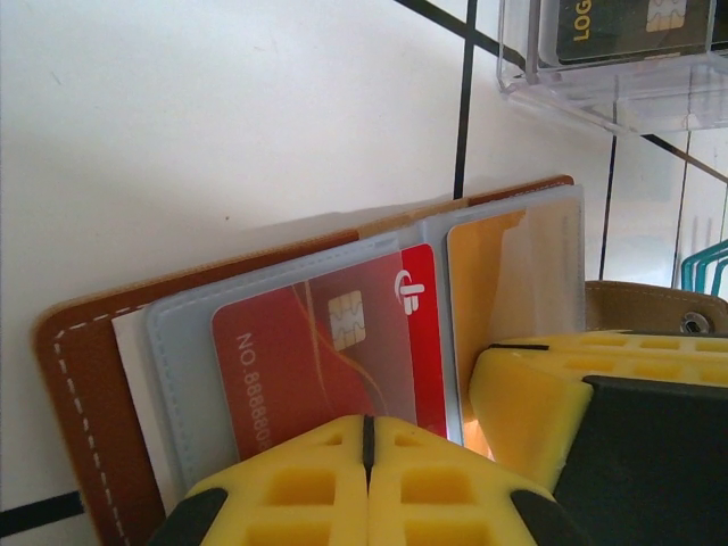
depth check: the surface at [297, 306] beyond the surface at [480, 400]? nope
What distance is the surface at [373, 337] from the camera at? ~0.095 metres
Along the viewing direction, how far away is the surface at [243, 435]? ~0.078 metres
How much distance separates the camera from the surface at [133, 501]? ~0.070 metres
Estimate the camera's range to the surface at [375, 432]. ~0.082 metres
What is the distance between the camera and the surface at [90, 307]? ~0.065 metres
